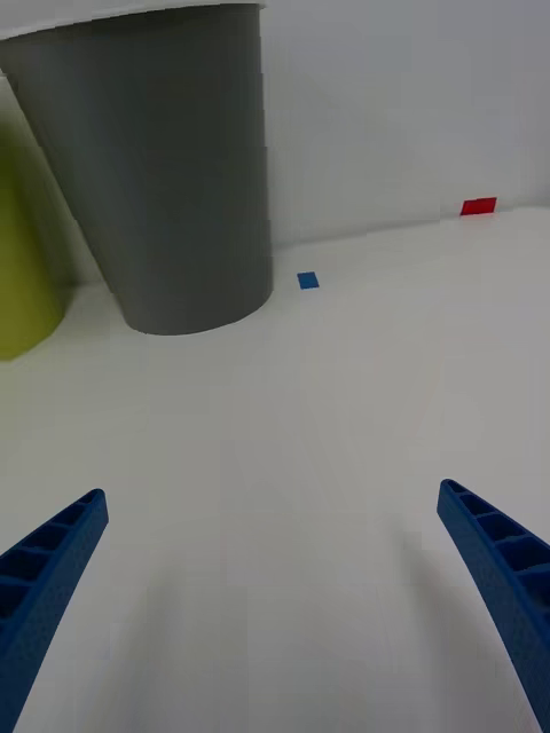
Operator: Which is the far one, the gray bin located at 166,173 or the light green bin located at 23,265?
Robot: The light green bin is more distant.
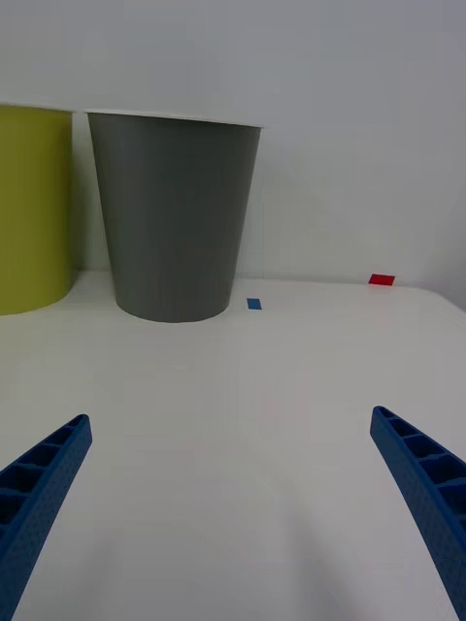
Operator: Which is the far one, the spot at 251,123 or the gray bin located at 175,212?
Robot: The spot at 251,123 is more distant.
